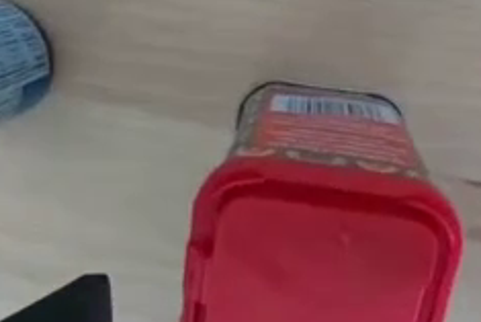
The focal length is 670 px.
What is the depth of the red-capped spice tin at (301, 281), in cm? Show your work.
Real size: about 4.6 cm
Edge pixels: (187, 264), (446, 303)
Size in pixels = sqrt((446 - 187)^2 + (303 - 264)^2) = 262 px
Distance = focal length * real size / size in pixels = 670 * 4.6 / 262 = 11.8 cm
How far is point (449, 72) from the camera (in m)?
0.182
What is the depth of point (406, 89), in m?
0.184
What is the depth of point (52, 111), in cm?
19.7
